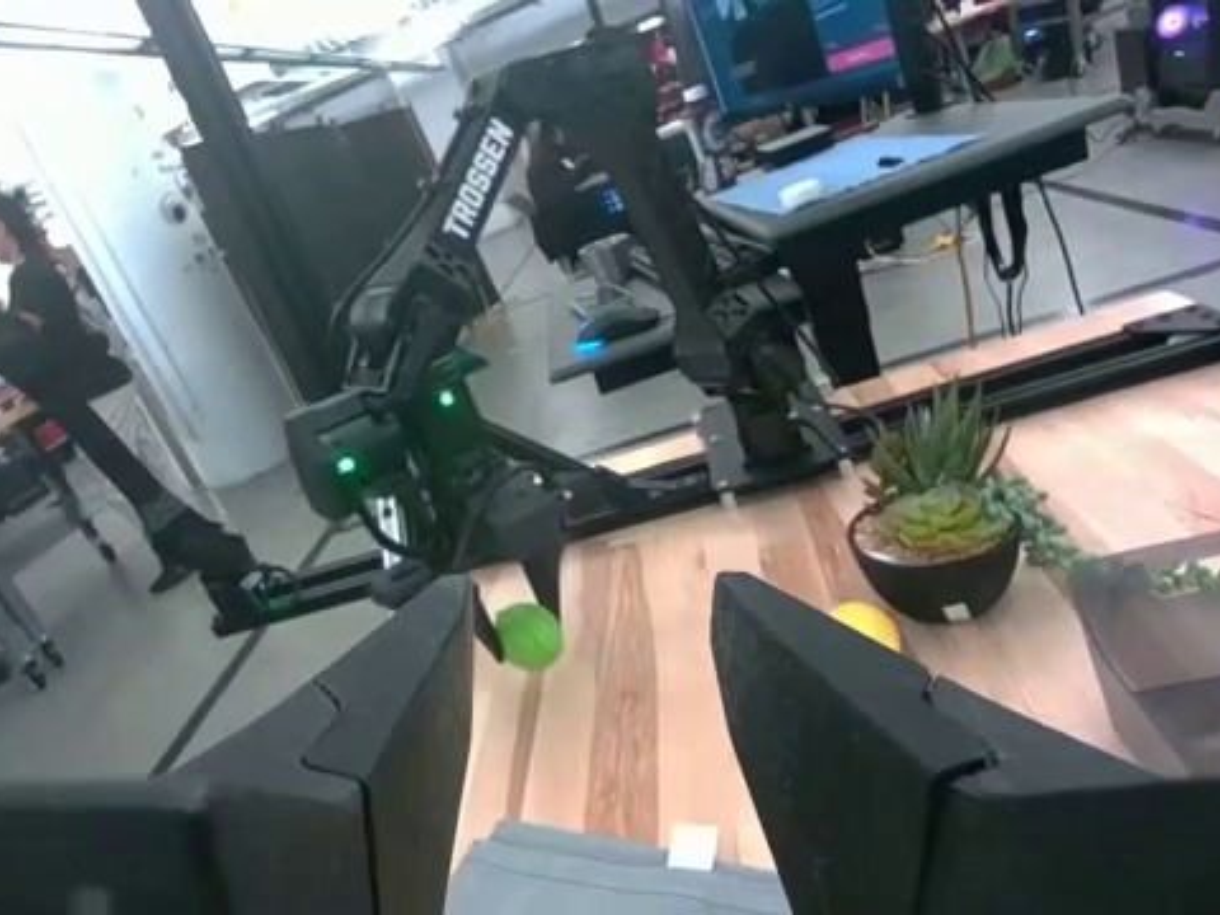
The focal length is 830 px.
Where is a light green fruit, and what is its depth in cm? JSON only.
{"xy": [527, 623], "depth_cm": 59.8}
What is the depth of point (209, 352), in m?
4.232
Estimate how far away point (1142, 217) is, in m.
3.339
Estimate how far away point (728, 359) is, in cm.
70.8
